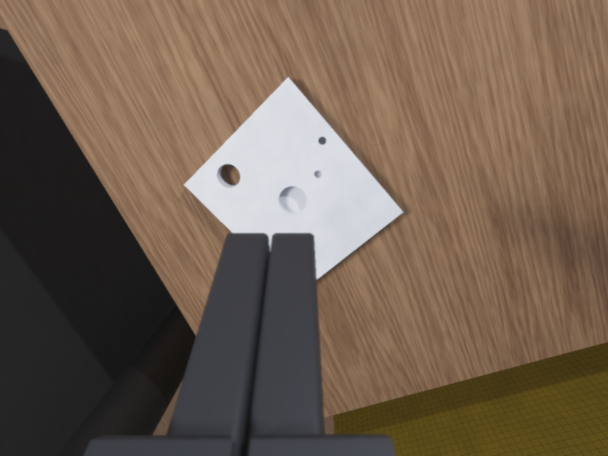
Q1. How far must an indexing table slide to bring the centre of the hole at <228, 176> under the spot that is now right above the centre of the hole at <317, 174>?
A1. 7 cm.

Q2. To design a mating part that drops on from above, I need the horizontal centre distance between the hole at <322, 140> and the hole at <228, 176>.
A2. 8 cm.

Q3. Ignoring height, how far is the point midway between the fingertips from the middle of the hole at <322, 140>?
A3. 3 cm.

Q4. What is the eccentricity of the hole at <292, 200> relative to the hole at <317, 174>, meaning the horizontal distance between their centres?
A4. 3 cm.

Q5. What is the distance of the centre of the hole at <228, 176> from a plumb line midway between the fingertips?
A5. 6 cm.

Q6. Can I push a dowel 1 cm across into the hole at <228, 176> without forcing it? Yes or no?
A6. Yes.

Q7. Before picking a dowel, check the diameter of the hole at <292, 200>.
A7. 2 cm.

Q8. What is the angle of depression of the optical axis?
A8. 71 deg.

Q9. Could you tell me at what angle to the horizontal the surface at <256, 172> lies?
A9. 0 deg.

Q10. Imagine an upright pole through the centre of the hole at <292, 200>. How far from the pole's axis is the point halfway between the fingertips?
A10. 2 cm.

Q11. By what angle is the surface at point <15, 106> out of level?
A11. 90 deg.

